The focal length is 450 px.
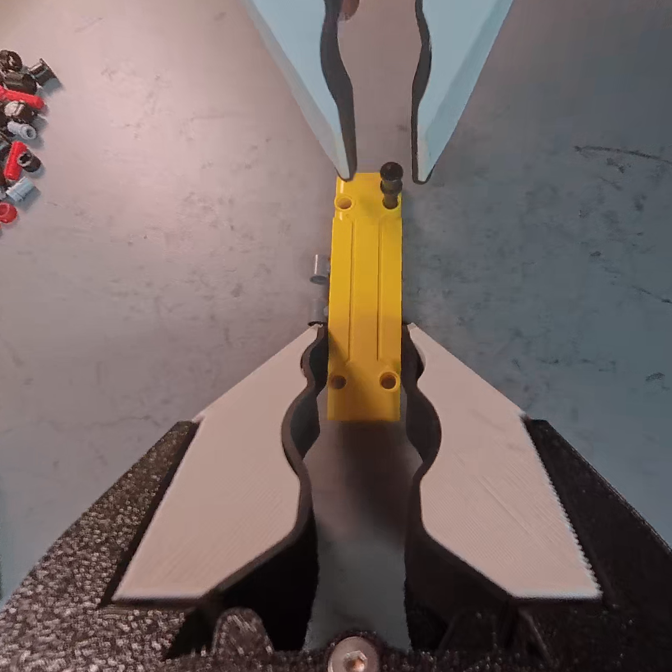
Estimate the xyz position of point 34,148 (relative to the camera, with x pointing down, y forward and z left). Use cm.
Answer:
(-7.6, 20.9, 12.5)

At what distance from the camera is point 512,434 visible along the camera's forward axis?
0.089 metres

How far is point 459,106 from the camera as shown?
0.438 feet

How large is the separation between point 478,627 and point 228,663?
3.1 centimetres

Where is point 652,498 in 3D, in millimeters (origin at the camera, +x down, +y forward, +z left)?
(49, 124, -95)

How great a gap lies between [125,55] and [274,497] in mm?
219

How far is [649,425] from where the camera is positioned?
13.1 cm

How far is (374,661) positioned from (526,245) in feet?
0.467

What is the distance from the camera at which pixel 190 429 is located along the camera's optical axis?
0.094m

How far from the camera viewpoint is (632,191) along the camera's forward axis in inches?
6.15

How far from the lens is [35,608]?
0.061 metres

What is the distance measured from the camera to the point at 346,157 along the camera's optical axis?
0.148 metres

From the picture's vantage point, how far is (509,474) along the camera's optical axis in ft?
0.258

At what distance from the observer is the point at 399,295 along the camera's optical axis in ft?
0.495

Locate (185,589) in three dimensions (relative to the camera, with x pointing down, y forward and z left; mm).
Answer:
(36, 62, 21)
